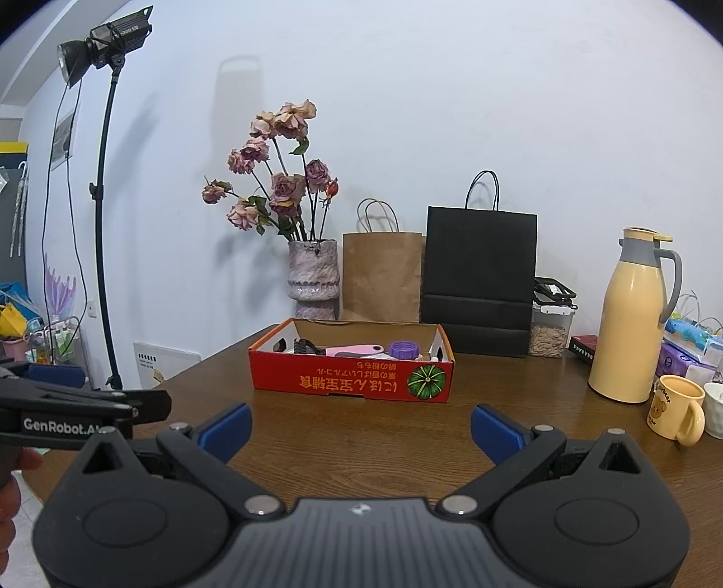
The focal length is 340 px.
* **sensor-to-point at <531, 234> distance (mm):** 651
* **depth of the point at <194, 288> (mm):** 1063
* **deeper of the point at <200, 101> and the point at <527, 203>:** point at <200, 101>
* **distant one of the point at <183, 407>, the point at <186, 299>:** point at <186, 299>
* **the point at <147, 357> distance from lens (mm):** 1212
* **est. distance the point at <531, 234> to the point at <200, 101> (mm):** 1127
